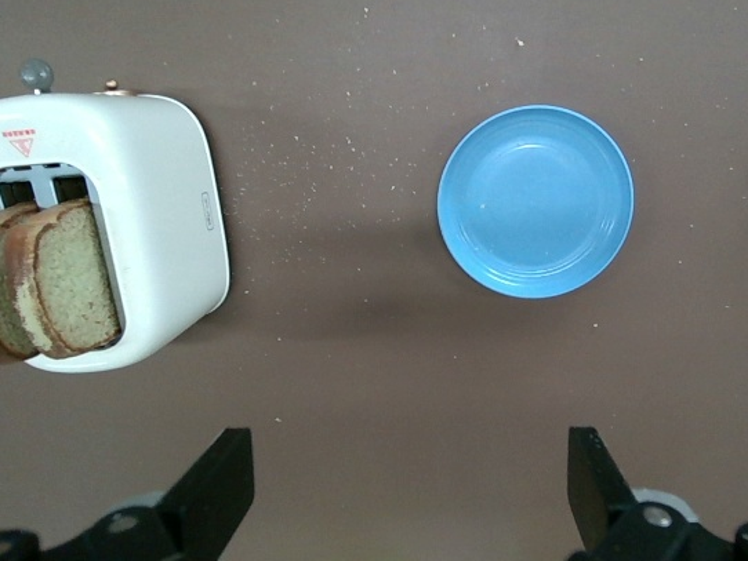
If a claw at its widest opening fit the bread at <57, 270> with no room to spare, could it pick up the blue plate at <534, 189>?
No

Suppose someone pokes the bread at <57, 270> so it slides right in the picture; does it go away from the centre or toward the centre of the frame?
Toward the centre

Suppose the image is cut down the middle and the two halves trade places. Would the toaster at <130, 150> then sit in the right-hand half?
Yes

